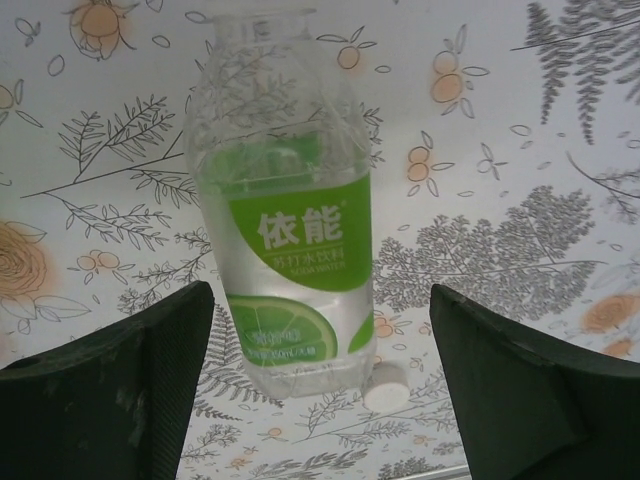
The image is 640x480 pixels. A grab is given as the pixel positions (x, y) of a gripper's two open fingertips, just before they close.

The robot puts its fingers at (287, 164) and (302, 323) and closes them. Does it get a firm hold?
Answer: No

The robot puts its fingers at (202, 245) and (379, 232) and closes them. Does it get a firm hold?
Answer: Yes

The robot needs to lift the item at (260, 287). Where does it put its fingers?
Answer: [[203, 267], [388, 239]]

